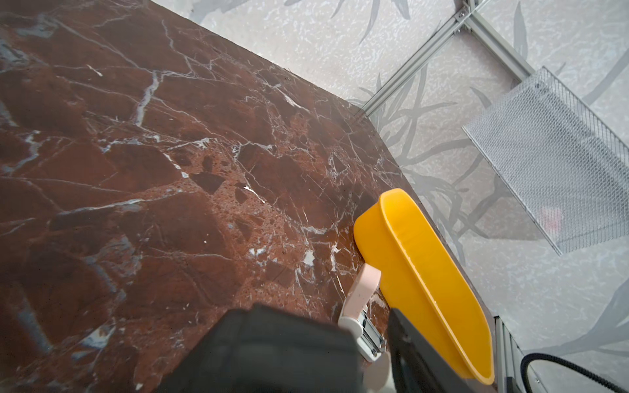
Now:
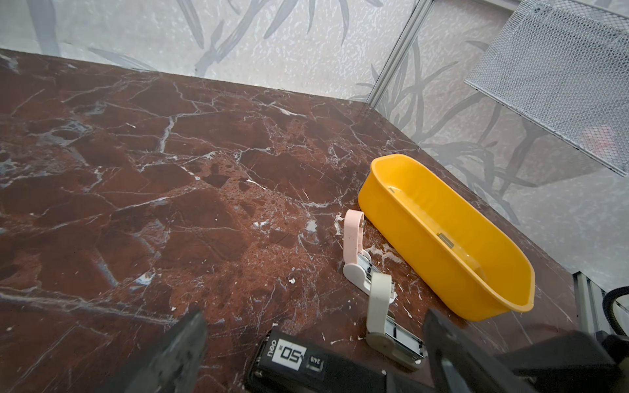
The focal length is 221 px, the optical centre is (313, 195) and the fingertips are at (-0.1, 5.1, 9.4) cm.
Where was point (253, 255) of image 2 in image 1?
[246, 298]
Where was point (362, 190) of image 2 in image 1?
[360, 220]
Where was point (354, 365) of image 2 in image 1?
out of view
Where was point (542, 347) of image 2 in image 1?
out of view
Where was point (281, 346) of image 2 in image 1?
out of view
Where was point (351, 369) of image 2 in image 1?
out of view
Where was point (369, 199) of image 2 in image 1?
[368, 236]
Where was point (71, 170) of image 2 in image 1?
out of view
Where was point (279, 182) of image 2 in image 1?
[279, 195]
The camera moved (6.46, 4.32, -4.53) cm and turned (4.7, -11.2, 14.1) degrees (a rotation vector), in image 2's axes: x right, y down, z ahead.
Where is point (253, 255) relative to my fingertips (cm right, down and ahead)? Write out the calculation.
Same point in image 1: (246, 298)
Lens distortion: small
Corrected for the turn = (246, 298) rotated by (-4.7, 11.2, -14.1) degrees = (318, 326)
Shift in y = 326 - 255 = 71 px
Pixels from centre = 326 - 195 = 131 px
Depth = (focal length · move down - pixels from centre · move ahead) / shift = (221 · 4.32 - 131 · (-4.53)) / 71 = (954.72 - (-593.43)) / 71 = 1548.15 / 71 = 21.8 cm
Right of the camera ≈ -6.0 cm
Down from the camera ≈ 5.6 cm
From the fingertips = (right, down, depth) - fingertips = (-6.0, 5.6, 21.8) - (-0.1, 5.1, 9.4) = (-5.9, 0.5, 12.4) cm
Would closing now pinch that exact spot? no
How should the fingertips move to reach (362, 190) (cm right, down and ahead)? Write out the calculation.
Same point in image 1: (360, 220)
Lens distortion: small
Corrected for the turn = (360, 220) rotated by (-4.7, 11.2, -14.1) degrees = (416, 222)
Shift in x = 416 - 362 = 54 px
Pixels from centre = 416 - 313 = 103 px
Depth = (focal length · move right - pixels from centre · move ahead) / shift = (221 · 6.46 - 103 · (-4.53)) / 54 = (1427.66 - (-466.59)) / 54 = 1894.25 / 54 = 35.1 cm
Right of the camera = (x - centre x) · depth / focal length = (362 - 313) · 35.1 / 221 = 7.8 cm
Down from the camera = (y - centre y) · depth / focal length = (190 - 195) · 35.1 / 221 = -0.8 cm
From the fingertips = (right, down, depth) - fingertips = (7.8, -0.8, 35.1) - (-0.1, 5.1, 9.4) = (7.9, -5.9, 25.7) cm
Would closing now pinch that exact spot? no
